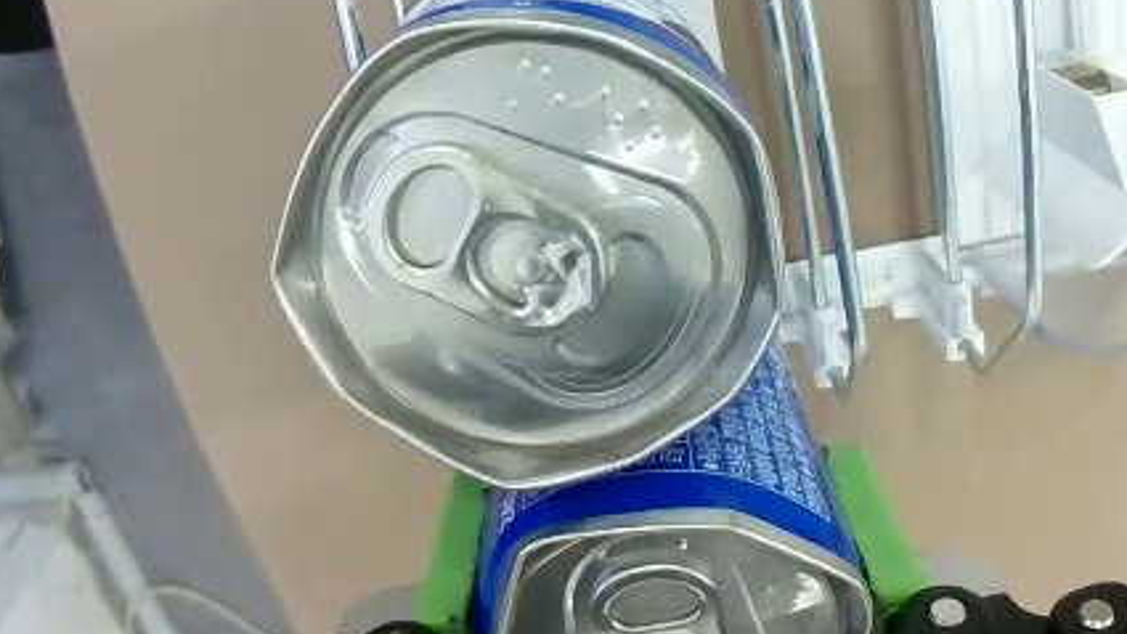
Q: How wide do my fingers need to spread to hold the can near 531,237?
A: About 5.2 centimeters.
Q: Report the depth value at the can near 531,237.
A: About 9.5 centimeters.
